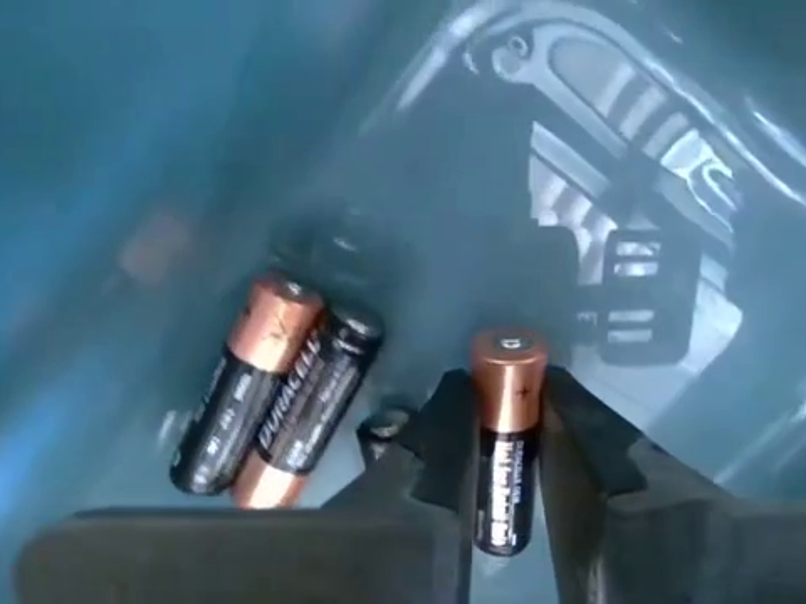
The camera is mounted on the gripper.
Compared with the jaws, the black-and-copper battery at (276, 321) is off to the left.
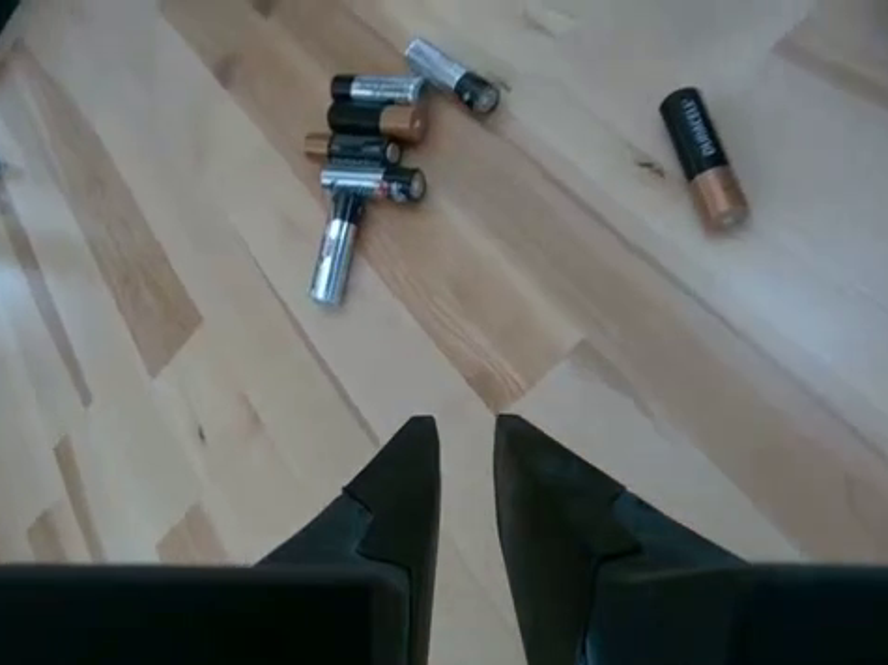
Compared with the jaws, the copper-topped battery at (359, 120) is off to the left.
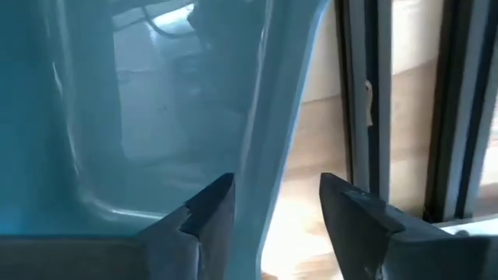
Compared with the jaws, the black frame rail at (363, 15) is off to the right.
